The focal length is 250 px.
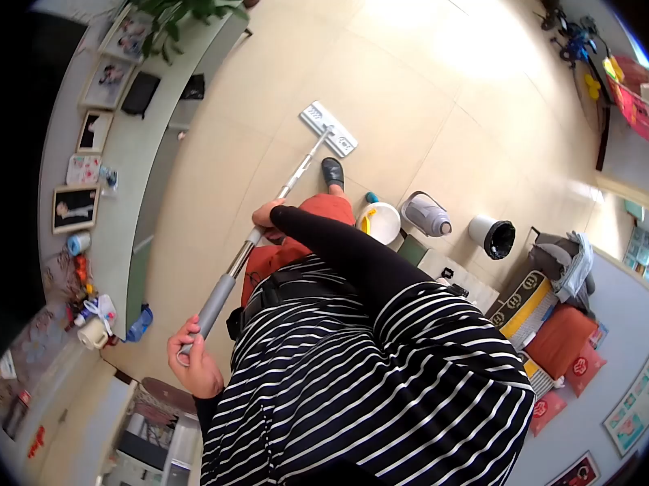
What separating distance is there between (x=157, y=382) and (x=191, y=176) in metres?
1.908

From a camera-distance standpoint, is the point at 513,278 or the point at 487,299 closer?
the point at 487,299

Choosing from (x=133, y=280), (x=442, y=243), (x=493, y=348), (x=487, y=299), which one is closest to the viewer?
(x=493, y=348)

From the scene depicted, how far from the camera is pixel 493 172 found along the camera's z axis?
1.318 m

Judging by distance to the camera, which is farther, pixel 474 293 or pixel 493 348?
pixel 474 293

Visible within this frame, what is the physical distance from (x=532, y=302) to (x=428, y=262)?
1.037m

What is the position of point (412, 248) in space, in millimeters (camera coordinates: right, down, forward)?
(418, 26, 1142)

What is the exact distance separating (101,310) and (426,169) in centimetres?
199.0

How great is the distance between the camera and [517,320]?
1271 mm

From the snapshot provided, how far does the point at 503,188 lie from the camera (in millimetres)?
1354

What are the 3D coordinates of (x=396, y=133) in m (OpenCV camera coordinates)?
(0.387, -0.588, 1.202)

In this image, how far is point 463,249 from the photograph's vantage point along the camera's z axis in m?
1.494

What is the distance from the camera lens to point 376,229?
1.177 meters

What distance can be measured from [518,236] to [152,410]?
12.726ft

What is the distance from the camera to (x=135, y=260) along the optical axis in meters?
0.988

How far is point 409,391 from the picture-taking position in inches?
6.43

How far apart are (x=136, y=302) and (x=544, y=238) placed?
2775 mm

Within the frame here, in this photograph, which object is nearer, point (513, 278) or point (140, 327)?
point (140, 327)

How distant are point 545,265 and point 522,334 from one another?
20.41 inches

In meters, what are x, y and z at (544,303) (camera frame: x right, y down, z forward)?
(1.547, 0.403, 1.195)

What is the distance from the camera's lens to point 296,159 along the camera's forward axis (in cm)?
120.6

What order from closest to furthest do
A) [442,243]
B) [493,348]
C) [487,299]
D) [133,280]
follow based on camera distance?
[493,348] → [133,280] → [487,299] → [442,243]

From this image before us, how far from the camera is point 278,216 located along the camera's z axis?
0.508 m
